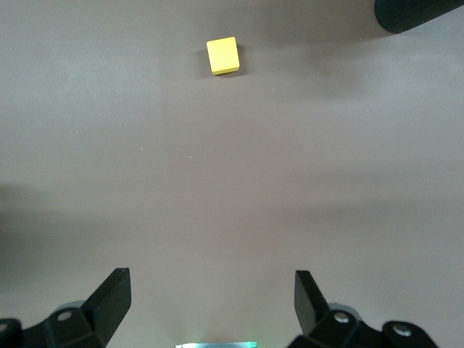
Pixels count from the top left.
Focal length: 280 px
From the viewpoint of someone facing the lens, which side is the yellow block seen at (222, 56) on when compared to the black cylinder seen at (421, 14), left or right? right
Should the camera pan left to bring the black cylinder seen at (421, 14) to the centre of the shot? no
